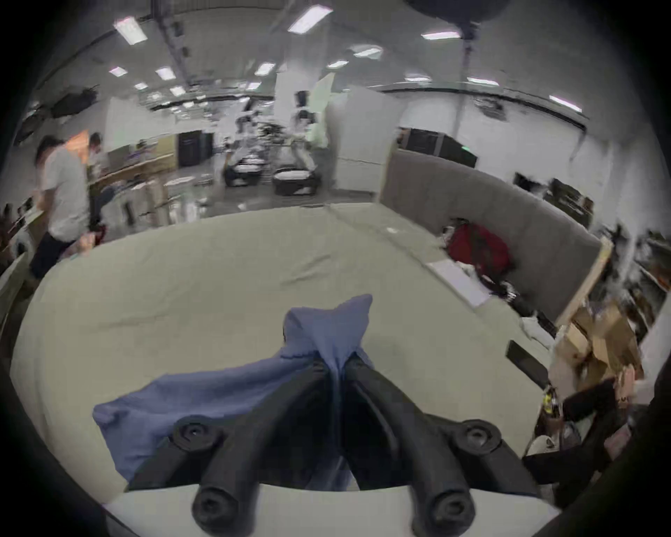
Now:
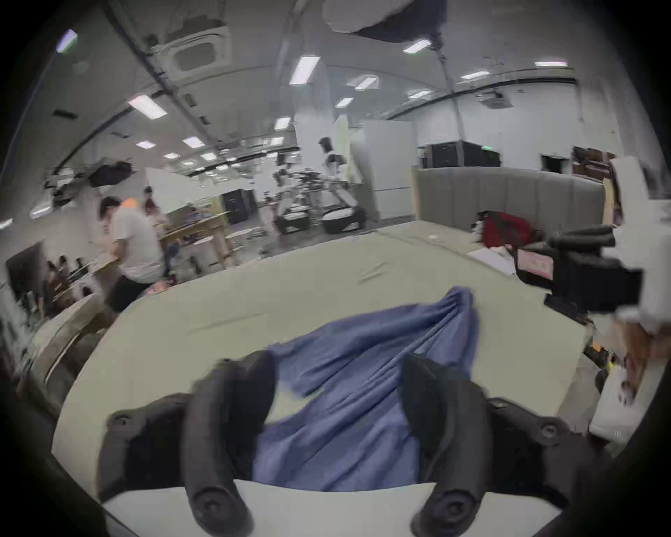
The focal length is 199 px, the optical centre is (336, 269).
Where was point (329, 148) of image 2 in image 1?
[304, 103]
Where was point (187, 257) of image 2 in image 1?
[121, 204]
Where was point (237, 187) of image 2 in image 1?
[197, 128]
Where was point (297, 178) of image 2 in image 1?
[260, 128]
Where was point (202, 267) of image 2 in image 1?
[134, 216]
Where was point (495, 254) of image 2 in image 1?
[460, 272]
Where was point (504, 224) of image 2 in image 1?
[479, 239]
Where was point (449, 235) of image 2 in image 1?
[410, 233]
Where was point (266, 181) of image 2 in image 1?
[229, 126]
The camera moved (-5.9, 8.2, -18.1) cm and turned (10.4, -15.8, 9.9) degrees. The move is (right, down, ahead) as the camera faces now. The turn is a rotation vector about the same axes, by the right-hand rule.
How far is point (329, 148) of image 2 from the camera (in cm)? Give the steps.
In image 1: (304, 103)
Lens distortion: too large to triangulate
Estimated depth ≈ 268.9 cm
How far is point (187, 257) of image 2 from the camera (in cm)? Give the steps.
In image 1: (121, 204)
Lens distortion: too large to triangulate
Estimated depth ≈ 238.5 cm
